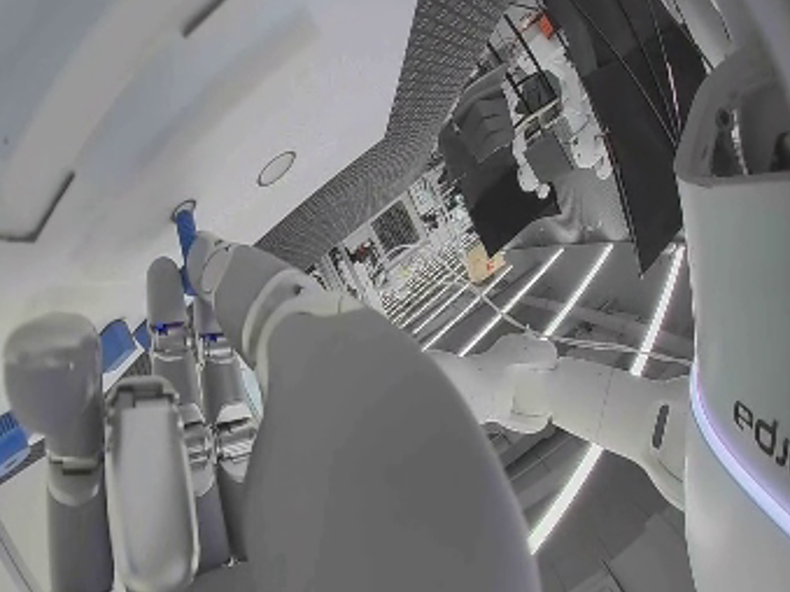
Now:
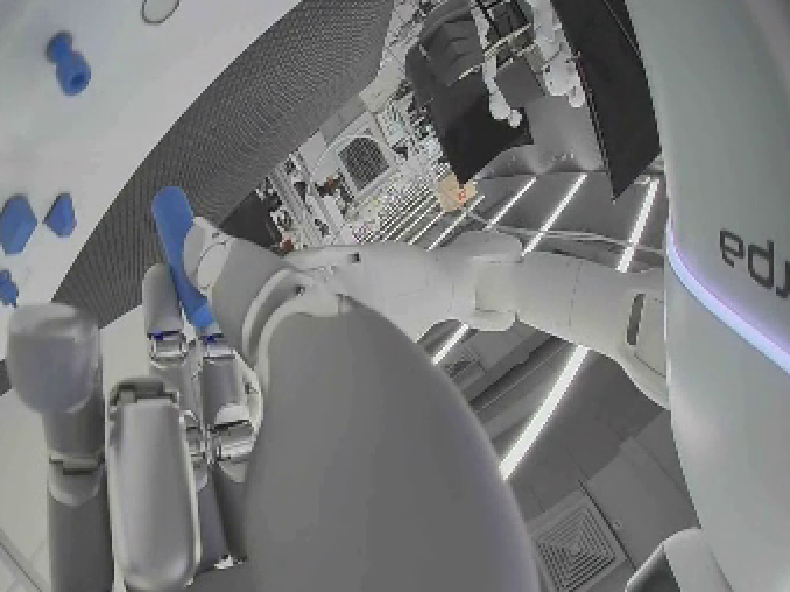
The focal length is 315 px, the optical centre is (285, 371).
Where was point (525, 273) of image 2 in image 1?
[559, 381]
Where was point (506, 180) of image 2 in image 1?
[535, 250]
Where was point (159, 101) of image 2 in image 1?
[251, 236]
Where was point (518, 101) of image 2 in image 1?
[546, 174]
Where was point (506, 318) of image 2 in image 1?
[540, 421]
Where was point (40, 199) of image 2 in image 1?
[135, 320]
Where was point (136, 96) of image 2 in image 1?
[234, 237]
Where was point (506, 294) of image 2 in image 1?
[541, 400]
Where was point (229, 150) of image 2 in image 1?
[291, 253]
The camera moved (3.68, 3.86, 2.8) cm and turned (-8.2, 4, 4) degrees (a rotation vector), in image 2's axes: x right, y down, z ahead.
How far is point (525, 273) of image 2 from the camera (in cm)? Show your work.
Same point in image 1: (559, 381)
Lens distortion: too large to triangulate
Depth ≈ 34.7 cm
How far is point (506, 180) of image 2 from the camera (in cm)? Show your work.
Same point in image 1: (535, 250)
Lens distortion: too large to triangulate
Depth ≈ 320.9 cm
